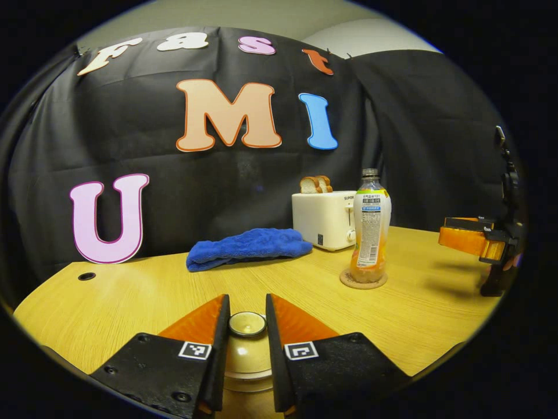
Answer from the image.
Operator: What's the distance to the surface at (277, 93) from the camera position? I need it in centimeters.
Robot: 61.1cm
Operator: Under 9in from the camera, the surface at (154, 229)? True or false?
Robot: False
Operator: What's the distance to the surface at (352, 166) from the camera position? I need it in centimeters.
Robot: 79.0cm
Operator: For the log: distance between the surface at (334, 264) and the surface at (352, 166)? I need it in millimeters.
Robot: 582mm
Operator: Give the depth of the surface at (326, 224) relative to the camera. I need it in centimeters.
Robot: 46.2cm
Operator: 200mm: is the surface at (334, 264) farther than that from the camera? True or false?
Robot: True
